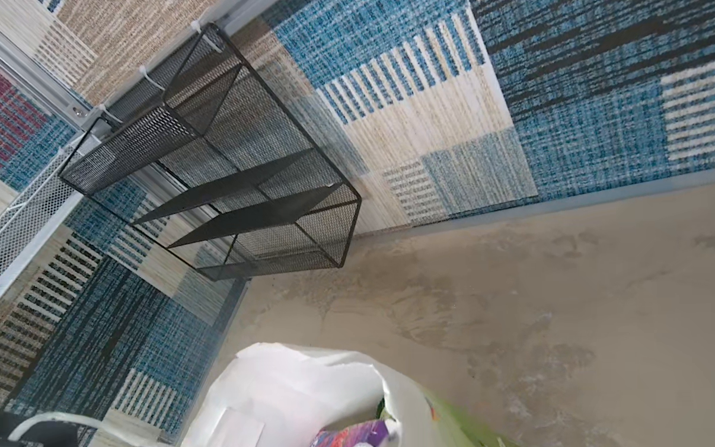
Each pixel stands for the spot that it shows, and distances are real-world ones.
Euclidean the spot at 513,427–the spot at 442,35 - 39 cm.
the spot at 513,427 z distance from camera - 38 cm.
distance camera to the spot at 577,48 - 43 cm.
